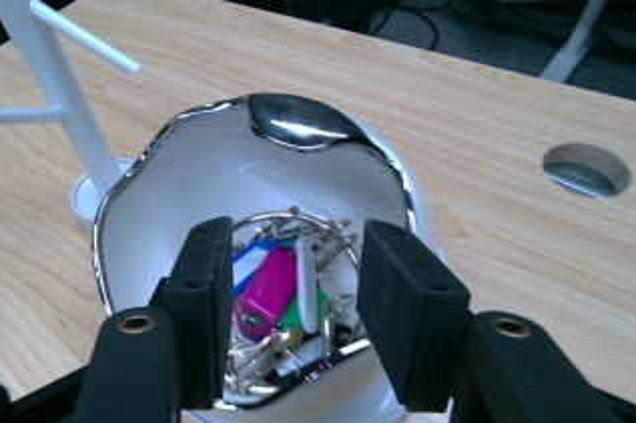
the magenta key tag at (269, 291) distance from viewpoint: 20 cm.
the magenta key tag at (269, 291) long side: 4 cm.
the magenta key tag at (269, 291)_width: 2 cm.
